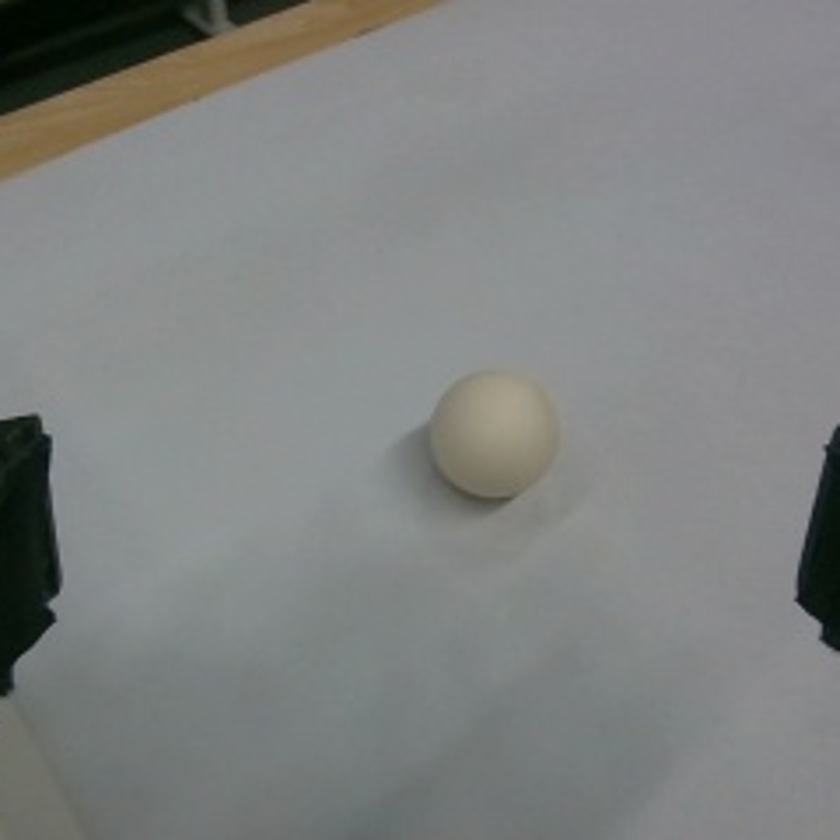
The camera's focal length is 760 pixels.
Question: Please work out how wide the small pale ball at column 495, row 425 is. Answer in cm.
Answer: 3.8 cm

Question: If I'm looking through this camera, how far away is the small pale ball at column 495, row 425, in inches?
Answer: 8.9 in

